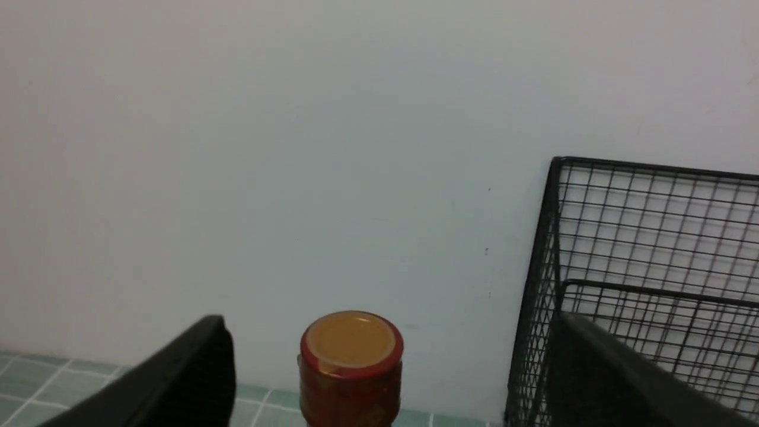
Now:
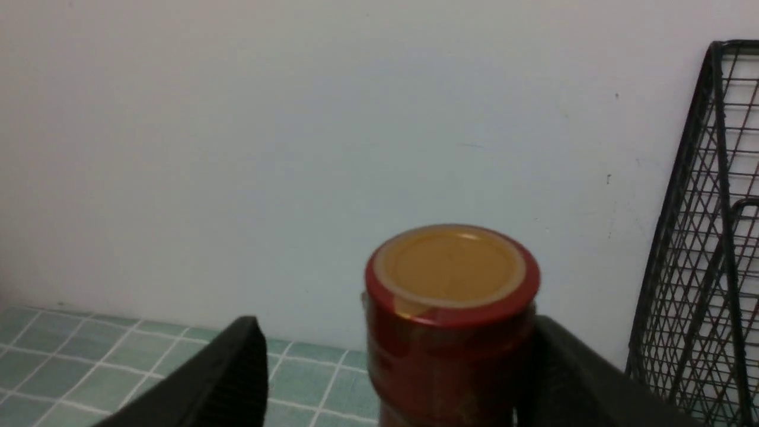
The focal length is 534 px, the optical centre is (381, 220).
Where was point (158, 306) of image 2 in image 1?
[88, 347]
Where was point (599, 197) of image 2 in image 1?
[478, 264]
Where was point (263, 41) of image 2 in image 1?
[210, 123]
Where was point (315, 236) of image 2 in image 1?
[245, 287]
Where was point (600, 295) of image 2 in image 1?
[480, 342]
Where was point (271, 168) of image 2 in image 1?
[209, 227]
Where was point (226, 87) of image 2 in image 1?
[174, 157]
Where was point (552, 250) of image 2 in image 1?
[442, 305]
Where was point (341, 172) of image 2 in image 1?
[271, 234]
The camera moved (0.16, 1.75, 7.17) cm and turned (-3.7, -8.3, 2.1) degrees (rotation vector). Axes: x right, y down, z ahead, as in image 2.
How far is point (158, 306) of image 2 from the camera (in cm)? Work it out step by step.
Match in image 1: (88, 347)
Lens distortion: small
With the camera's turn undone = (88, 347) rotated by (3.7, 8.3, -2.1) degrees = (189, 313)
Shift in x = 189 − 158 = 31 px
Pixels from centre = 189 − 381 = -192 px
Depth = (focal length × move right − pixels from centre × move ahead) ÷ shift = (534 × 0.16 − (-192) × 7.17) ÷ 31 = (85.44 − (-1376.64)) ÷ 31 = 1462.08 ÷ 31 = 47.2 cm
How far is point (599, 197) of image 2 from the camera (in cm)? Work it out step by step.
Match in image 1: (478, 264)
Lens distortion: small
With the camera's turn undone = (478, 264) rotated by (3.7, 8.3, -2.1) degrees = (561, 225)
Shift in x = 561 − 599 = -38 px
Pixels from centre = 561 − 381 = 180 px
Depth = (focal length × move right − pixels from centre × move ahead) ÷ shift = (534 × 0.16 − 180 × 7.17) ÷ (-38) = (85.44 − 1290.6) ÷ (-38) = -1205.16 ÷ (-38) = 31.7 cm
